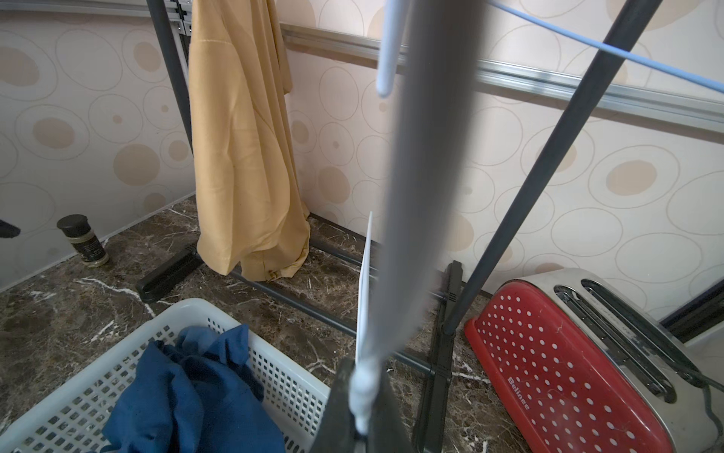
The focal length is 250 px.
Q1. What's the 3D distance the spot at pixel (508, 334) to the spot at pixel (69, 191)?
[1] 148 cm
[2] 94 cm
[3] 38 cm
[4] 59 cm
A1. 2

Q2. Give me the direct distance from the spot at pixel (350, 42) to the spot at pixel (375, 43).
[1] 2 cm
[2] 3 cm
[3] 5 cm
[4] 8 cm
A2. 3

Q3. Of the spot at pixel (350, 42) and the spot at pixel (508, 334), is the latter farther from the camera?
[1] Yes
[2] No
A3. 2

Q4. Which is the more distant of the spot at pixel (166, 159) and the spot at pixel (375, 43)?
[1] the spot at pixel (166, 159)
[2] the spot at pixel (375, 43)
A4. 1

Q5. i need the depth for the spot at pixel (622, 162)
[1] 69 cm
[2] 41 cm
A5. 2

